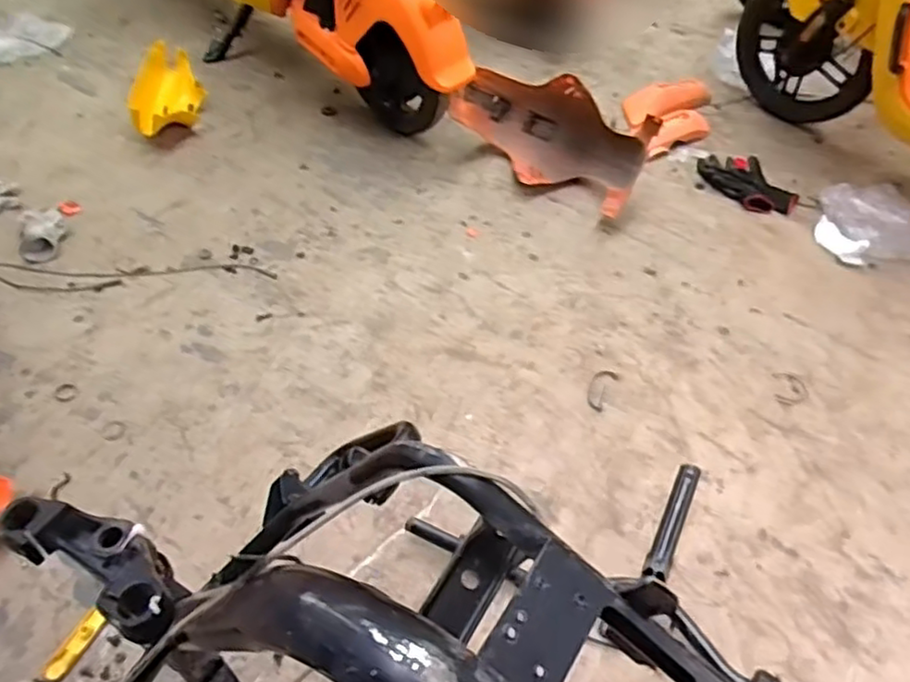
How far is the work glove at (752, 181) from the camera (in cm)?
155.6
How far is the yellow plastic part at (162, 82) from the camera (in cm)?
152.2
